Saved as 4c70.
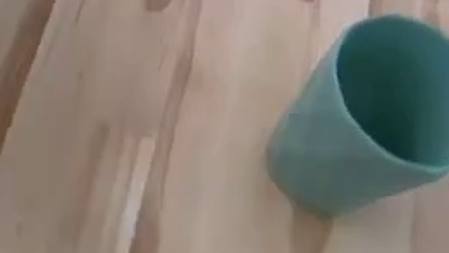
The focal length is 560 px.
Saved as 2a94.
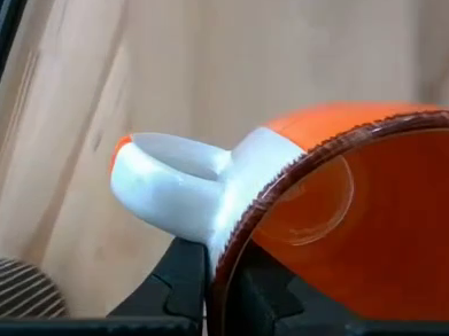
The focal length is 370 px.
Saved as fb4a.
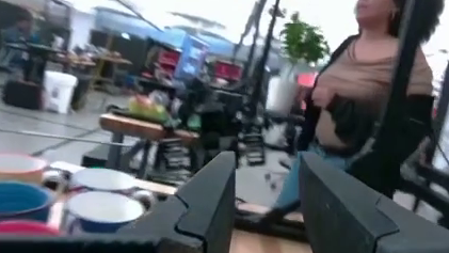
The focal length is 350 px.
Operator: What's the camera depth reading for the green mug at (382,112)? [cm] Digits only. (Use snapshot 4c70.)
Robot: 36.5
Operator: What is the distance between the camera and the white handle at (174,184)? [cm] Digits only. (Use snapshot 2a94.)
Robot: 9.2
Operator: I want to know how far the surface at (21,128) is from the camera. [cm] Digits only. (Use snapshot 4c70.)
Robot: 32.2
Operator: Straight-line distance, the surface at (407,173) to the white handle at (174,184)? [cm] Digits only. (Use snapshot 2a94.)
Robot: 8.2
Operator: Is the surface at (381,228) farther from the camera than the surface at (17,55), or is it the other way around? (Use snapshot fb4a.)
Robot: surface at (17,55)
